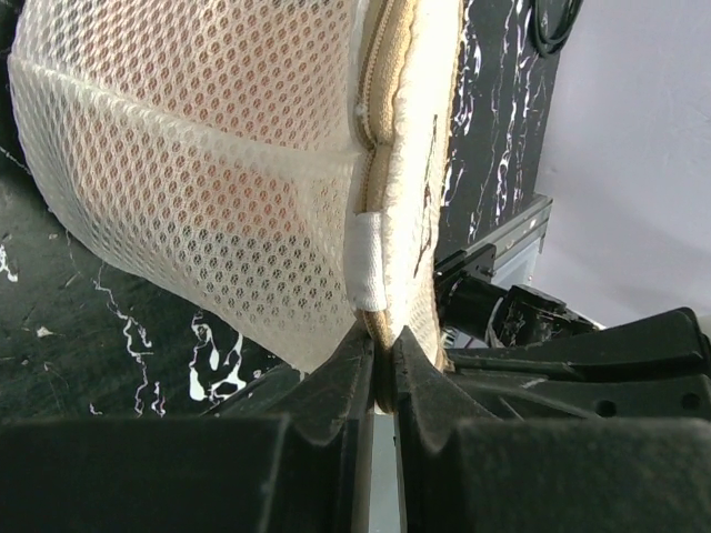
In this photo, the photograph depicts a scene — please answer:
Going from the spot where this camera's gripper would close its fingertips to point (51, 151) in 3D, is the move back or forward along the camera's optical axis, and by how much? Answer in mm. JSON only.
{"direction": "forward", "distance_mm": 24}

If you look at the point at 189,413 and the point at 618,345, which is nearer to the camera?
the point at 618,345

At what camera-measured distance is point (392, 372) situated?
0.368 ft

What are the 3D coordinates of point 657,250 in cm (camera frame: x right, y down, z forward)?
(41.0, -2.2, 62.0)

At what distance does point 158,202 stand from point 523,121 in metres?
0.491

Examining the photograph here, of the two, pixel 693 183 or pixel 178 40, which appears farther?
pixel 693 183

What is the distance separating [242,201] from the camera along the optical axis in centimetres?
15.6

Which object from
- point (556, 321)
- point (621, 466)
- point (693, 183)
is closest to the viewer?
point (621, 466)

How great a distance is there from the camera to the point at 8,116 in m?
0.183

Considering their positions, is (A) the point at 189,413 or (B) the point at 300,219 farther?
(A) the point at 189,413

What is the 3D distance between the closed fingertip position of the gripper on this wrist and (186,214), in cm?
7.6

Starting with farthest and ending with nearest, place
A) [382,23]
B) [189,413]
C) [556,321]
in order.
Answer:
[556,321], [189,413], [382,23]

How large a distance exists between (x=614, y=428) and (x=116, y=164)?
17.1 centimetres

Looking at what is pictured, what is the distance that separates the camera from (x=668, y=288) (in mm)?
628

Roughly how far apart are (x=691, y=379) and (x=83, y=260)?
0.267 m

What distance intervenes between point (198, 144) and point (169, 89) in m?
0.021

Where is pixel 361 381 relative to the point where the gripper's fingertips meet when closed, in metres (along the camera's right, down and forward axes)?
(-0.007, 0.004, -0.054)

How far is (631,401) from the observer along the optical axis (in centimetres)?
19.6

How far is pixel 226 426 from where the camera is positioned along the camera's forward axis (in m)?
0.034

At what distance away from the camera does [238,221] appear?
0.158 metres

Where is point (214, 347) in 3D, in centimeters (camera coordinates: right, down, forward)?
(-8.4, 4.9, 29.5)

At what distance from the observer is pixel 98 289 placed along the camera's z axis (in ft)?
0.752

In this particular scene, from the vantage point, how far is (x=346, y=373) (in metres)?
0.099

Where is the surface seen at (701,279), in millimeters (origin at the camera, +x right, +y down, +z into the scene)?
(456, 17, 596)

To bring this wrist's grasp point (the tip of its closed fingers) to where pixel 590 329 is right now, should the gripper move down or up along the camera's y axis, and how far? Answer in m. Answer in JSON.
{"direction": "down", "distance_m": 0.040}

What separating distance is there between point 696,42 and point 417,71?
1.916 feet

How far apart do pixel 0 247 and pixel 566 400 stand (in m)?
0.239
